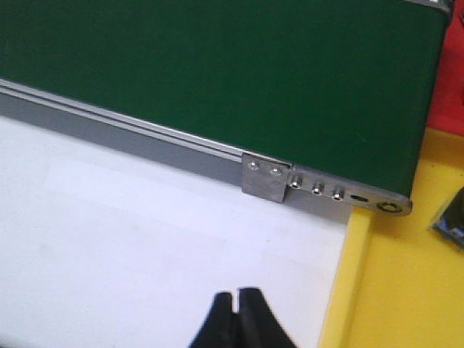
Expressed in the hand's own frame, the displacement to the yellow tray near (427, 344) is five inches right, five inches down and seven inches forward.
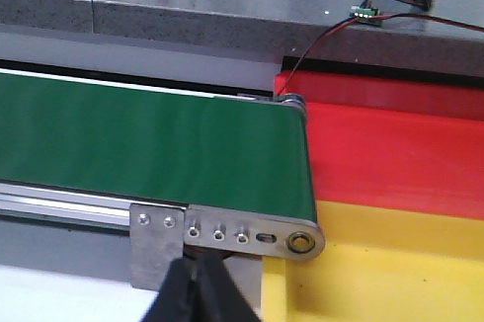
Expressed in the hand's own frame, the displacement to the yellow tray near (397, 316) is five inches right, five inches down and six inches forward.
